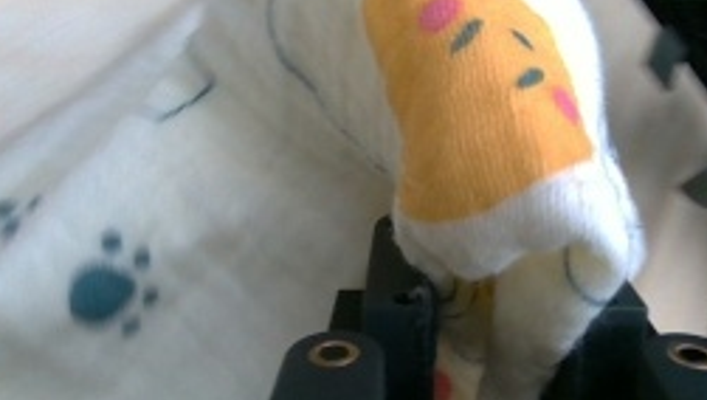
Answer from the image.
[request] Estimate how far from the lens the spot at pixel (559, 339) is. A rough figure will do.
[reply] 73 millimetres
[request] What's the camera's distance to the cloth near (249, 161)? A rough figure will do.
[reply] 165 millimetres
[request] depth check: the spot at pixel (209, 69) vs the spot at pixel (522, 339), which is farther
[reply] the spot at pixel (209, 69)
